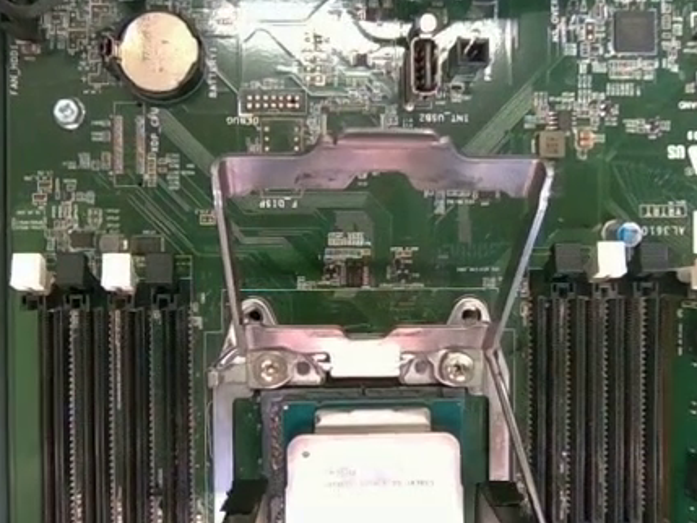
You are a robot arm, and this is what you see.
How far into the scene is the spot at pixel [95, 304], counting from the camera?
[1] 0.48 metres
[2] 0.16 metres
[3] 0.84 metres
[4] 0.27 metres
2
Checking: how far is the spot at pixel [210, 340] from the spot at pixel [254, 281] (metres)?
0.02 metres.
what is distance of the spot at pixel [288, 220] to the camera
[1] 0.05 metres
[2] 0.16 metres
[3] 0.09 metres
2
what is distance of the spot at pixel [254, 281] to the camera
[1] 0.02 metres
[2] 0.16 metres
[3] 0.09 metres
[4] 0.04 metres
2
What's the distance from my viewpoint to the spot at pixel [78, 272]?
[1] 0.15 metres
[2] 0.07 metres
1
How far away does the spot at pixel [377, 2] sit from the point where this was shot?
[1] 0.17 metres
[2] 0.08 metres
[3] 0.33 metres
1
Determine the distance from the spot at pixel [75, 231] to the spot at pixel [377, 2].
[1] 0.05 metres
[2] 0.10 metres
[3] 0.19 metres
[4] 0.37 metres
2
